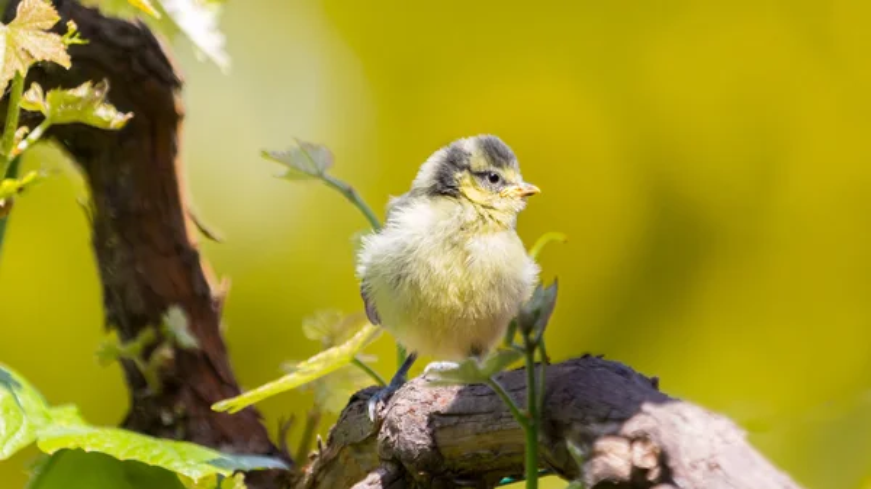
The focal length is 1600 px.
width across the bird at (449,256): 4.8 cm
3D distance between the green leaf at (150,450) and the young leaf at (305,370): 5.0 cm
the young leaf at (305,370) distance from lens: 40.4 cm
